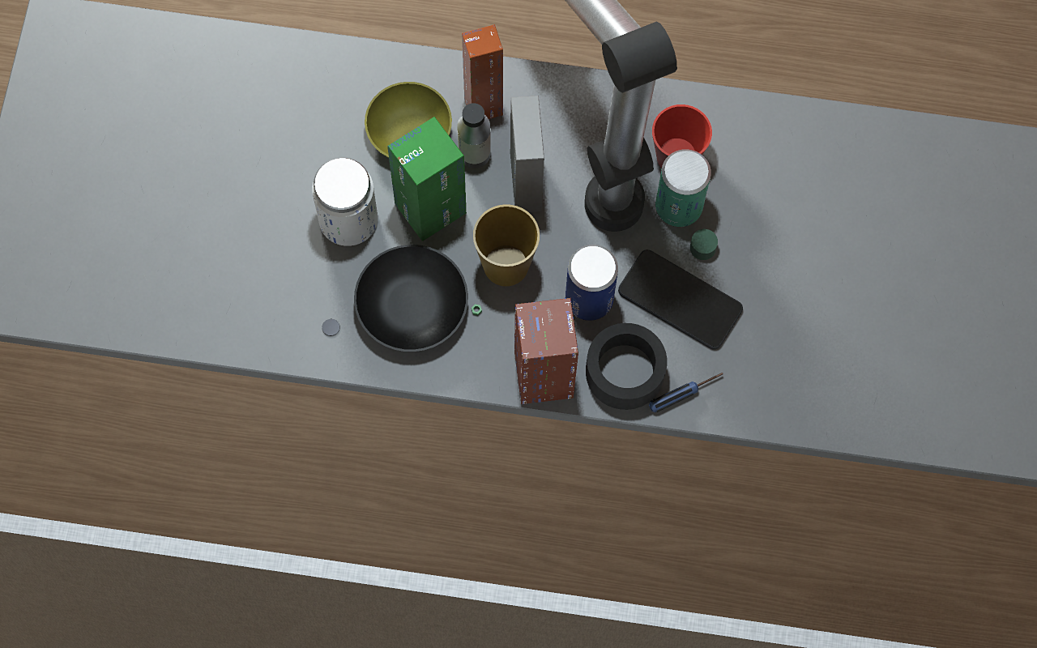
Q1. Range to the box seen at (527,152)?
A1. 2.63 m.

Q2. Based on this photo, what's the distance between the box seen at (527,152) and the cup seen at (680,131)?
A2. 0.29 m.

Q3. How much distance separates the camera from the cap seen at (703,244)?
A3. 2.75 m.

Q4. Tell me if the spot at (1004,552) is farther away than the cup seen at (680,131). Write 1 for yes and 0 for no.
A4. 1

Q5. From the camera, how far is the coin seen at (330,327)?
A5. 2.73 m.

Q6. Is the spot at (186,494) more in the foreground than the spot at (644,275)? Write 1 for yes and 0 for no.
A6. 0

